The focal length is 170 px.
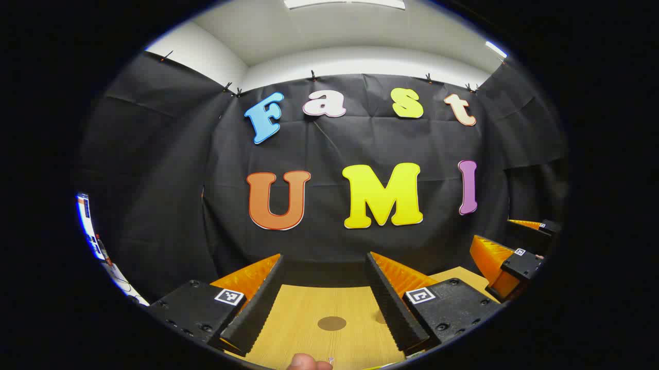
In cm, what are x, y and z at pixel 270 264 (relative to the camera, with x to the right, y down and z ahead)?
(-5.1, 7.3, 12.1)

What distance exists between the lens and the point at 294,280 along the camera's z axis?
685mm

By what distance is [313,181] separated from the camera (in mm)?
766

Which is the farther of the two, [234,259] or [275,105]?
[275,105]

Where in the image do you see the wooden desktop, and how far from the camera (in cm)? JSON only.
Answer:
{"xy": [309, 308], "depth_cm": 47.7}

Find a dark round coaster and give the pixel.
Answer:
(331, 323)

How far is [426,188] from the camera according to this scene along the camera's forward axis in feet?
2.278

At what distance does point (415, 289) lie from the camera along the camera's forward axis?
7.5 centimetres

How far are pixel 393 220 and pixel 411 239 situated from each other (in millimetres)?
146

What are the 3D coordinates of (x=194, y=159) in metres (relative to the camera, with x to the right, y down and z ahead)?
(-0.738, -0.187, 0.664)

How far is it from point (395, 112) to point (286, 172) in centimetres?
69.1

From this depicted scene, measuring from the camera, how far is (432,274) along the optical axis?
650 millimetres

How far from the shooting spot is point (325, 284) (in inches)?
26.92

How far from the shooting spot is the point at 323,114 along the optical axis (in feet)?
2.704

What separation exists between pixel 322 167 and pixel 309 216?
0.264m

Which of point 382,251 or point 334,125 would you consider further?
point 334,125

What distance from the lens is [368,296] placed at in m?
0.566

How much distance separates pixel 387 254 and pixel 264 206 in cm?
63.5
